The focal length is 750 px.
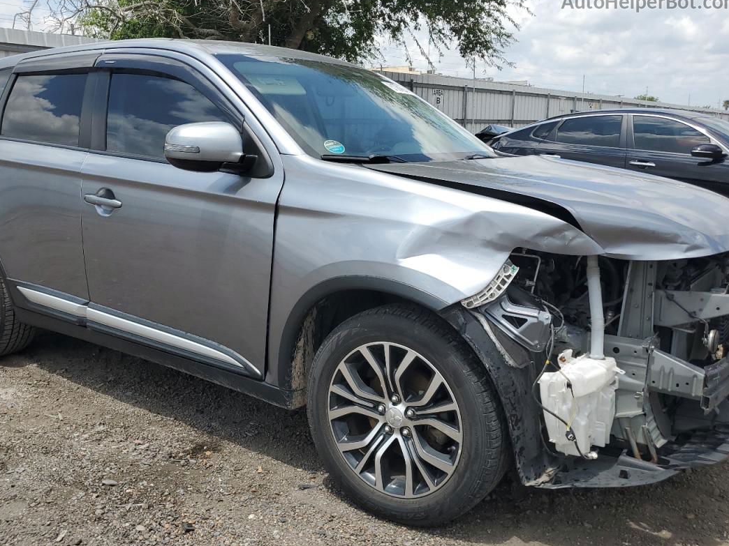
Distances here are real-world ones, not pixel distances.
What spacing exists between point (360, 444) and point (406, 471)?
8.1 inches

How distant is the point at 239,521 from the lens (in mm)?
2885

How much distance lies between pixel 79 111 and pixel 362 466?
237 centimetres

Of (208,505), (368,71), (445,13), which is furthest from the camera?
(445,13)

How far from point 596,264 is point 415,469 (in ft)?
3.29

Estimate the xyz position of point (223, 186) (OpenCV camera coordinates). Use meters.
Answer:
(-0.61, -0.37, 3.19)

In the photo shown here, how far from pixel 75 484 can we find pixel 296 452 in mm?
983

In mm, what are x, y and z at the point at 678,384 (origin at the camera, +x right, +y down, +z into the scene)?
(1078, 385, 2608)

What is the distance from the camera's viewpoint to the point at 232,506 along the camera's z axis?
3001 millimetres

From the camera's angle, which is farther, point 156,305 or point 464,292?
point 156,305

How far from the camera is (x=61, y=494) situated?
10.0 ft

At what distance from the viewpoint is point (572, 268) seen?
2865mm

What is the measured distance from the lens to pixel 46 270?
13.0 feet

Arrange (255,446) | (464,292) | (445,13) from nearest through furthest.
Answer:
(464,292) → (255,446) → (445,13)

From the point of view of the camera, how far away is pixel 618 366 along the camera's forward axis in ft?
8.71

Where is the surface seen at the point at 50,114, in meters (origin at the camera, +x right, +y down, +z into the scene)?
(-1.70, -0.86, 4.02)

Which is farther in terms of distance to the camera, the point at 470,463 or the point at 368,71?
the point at 368,71

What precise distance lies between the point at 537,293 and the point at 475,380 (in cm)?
44

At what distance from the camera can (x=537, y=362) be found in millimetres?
2623

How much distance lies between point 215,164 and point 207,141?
0.47 feet

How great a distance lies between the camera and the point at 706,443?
2851 mm

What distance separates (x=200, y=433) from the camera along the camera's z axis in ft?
12.1

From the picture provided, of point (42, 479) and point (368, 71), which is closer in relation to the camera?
point (42, 479)
